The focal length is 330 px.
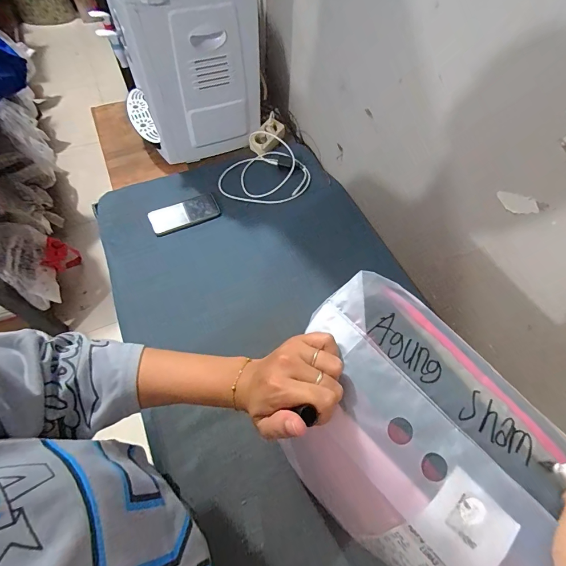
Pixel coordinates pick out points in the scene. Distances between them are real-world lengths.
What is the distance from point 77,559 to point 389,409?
0.751 feet

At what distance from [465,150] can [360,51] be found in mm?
411

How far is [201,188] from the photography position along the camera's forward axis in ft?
2.885

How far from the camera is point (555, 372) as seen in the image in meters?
0.496

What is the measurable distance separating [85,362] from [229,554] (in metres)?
0.378

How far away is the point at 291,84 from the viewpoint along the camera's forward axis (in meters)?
0.968

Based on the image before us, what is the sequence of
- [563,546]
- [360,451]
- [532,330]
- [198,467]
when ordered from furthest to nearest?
[198,467] → [532,330] → [360,451] → [563,546]

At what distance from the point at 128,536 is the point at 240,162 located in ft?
2.787

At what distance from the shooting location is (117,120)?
1.032m

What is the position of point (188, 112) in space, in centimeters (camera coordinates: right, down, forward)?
(-23.6, -43.0, 81.7)

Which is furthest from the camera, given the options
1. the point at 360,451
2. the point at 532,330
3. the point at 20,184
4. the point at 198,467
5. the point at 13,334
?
the point at 20,184

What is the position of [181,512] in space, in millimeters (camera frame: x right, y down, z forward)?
(-99, 226, 353)

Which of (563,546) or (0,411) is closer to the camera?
(563,546)

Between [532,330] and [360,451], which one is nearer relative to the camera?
[360,451]

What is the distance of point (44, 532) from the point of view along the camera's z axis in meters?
0.218

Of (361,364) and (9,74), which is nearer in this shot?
(361,364)

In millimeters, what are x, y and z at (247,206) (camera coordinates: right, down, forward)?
(-89, -202, 860)

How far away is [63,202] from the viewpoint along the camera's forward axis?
5.384 feet

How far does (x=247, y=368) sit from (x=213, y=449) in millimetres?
335

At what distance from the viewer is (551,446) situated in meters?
0.289

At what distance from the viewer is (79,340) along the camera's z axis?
35.9 centimetres

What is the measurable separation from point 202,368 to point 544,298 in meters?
0.470

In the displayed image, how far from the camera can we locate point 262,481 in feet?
1.868
